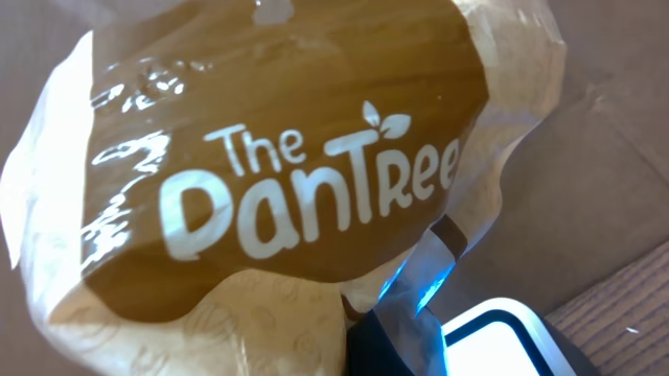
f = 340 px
Pixel 370,329 appears at a camera distance of 7.0 centimetres.
The straight-line distance between pixel 559,124 and pixel 593,312 is 14.1 centimetres.
Of pixel 640,309 and pixel 604,25, the one farther from the camera is pixel 640,309.
Of pixel 559,124 and pixel 593,312, the one farther from the camera is pixel 593,312.
When pixel 541,300 and pixel 640,285 are compared by distance to the camera, the closer is pixel 640,285.
